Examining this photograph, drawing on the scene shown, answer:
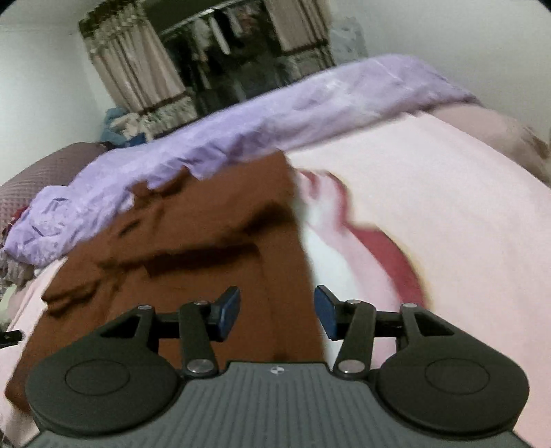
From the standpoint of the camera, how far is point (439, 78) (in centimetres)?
62.3

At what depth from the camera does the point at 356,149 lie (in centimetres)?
45.2

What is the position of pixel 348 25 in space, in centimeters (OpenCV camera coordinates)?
(65.5, -187.0, 173.0)

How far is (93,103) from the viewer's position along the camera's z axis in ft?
7.097

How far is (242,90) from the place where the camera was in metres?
3.241

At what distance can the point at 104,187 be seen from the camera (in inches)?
34.02

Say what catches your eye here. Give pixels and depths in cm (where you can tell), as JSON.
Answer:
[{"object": "crumpled purple duvet", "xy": [276, 114]}, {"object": "dark wardrobe", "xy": [220, 69], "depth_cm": 295.3}, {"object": "jacket", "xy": [207, 234], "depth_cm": 31.9}, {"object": "pink bed sheet", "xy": [448, 207], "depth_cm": 24.6}, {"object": "maroon cushion", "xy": [41, 179]}]

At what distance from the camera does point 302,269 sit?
0.827 ft

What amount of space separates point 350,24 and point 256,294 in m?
2.528

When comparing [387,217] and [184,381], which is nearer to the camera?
[184,381]

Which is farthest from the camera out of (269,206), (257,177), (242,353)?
(257,177)

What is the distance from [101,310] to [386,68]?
0.978m

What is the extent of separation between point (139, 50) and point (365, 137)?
2.675m

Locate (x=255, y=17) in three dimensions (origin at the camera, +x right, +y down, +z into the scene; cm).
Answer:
(-26.7, -254.4, 229.1)

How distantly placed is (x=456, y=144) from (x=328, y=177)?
23.9 cm

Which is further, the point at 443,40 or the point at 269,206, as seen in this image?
the point at 443,40

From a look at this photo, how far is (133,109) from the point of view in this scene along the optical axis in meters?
2.241

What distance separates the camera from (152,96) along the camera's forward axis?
2.096m
